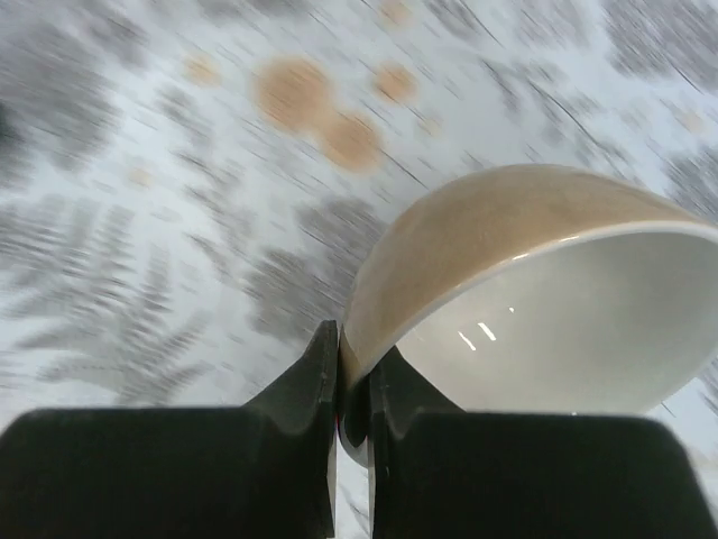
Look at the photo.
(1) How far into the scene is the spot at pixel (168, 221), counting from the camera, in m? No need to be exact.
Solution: 0.24 m
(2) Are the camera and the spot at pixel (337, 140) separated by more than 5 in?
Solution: Yes
